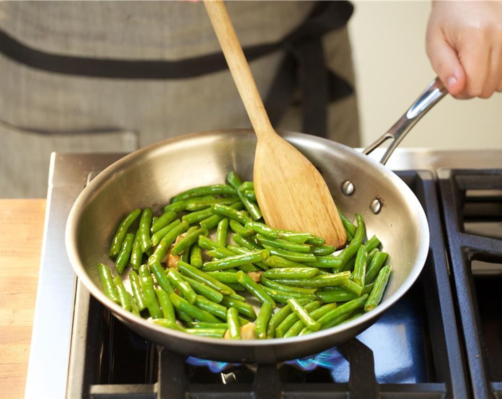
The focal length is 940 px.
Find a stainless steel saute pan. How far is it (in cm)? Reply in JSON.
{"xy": [213, 167], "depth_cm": 76.5}
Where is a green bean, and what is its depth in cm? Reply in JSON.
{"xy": [317, 280], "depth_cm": 66.5}
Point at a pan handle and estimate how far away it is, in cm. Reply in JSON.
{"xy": [409, 118], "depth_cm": 72.9}
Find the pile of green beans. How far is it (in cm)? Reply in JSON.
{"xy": [238, 261], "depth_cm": 67.4}
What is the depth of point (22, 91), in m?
0.915
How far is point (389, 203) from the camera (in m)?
0.715
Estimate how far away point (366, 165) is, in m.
0.725
